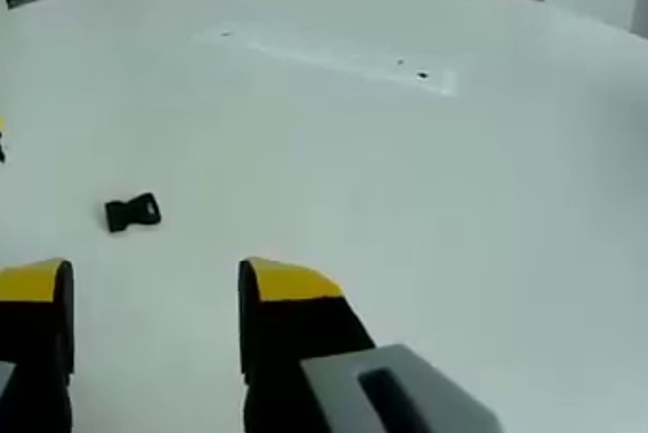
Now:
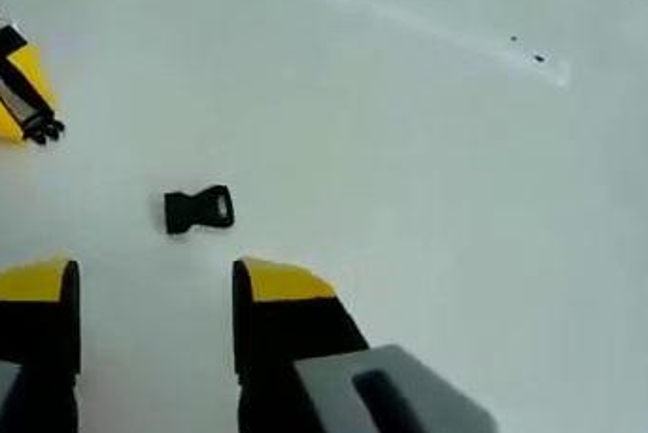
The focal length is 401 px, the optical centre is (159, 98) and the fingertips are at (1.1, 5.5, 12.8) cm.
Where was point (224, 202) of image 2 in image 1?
[152, 205]
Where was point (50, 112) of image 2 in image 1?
out of view
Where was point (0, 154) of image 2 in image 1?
out of view
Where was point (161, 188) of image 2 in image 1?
[102, 197]
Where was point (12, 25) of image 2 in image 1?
out of view
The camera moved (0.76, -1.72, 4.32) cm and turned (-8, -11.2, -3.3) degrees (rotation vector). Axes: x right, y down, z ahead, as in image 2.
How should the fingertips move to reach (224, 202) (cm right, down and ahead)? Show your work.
Match in image 1: (152, 205)
Lens distortion: small
Without the rotation = (152, 205) rotated by (8, 11.2, 3.3) degrees = (226, 149)
Disparity in y = 149 − 202 = -53 px
Pixels from centre = 149 − 98 = 51 px
Depth = (focal length × move down − pixels from centre × move ahead) ÷ disparity = (401 × (-1.72) − 51 × 4.32) ÷ (-53) = (-689.72 − 220.32) ÷ (-53) = -910.04 ÷ (-53) = 17.2 cm
Right of the camera ≈ 2.9 cm
Down from the camera ≈ 4.6 cm
From the fingertips = (right, down, depth) − fingertips = (2.9, 4.6, 17.2) − (1.1, 5.5, 12.8) = (1.8, -0.9, 4.4) cm
Would closing now pinch that exact spot? no
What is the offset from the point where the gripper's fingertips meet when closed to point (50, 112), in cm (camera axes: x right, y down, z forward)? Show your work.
Match in image 1: out of view, so can't triangulate
Depth by eye ≈ 23.9 cm
Right of the camera ≈ -6.7 cm
Down from the camera ≈ 0.9 cm
From the fingertips = (right, down, depth) − fingertips = (-6.7, 0.9, 23.9) − (1.1, 5.5, 12.8) = (-7.8, -4.6, 11.1) cm
Would closing now pinch that exact spot? no
